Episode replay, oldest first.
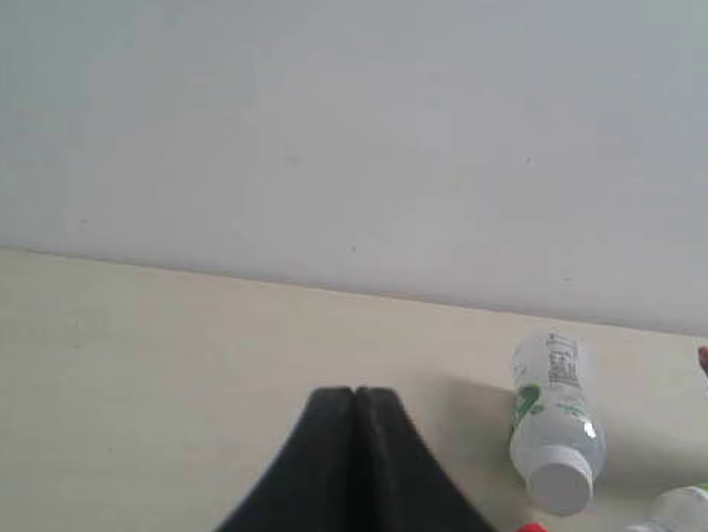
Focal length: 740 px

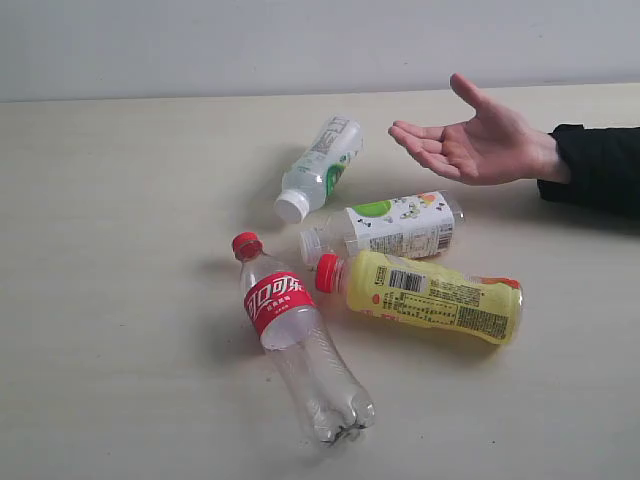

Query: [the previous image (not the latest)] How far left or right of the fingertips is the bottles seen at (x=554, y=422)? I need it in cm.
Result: right: 12.6
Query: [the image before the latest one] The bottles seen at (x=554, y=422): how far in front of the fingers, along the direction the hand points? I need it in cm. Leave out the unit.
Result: 29.9
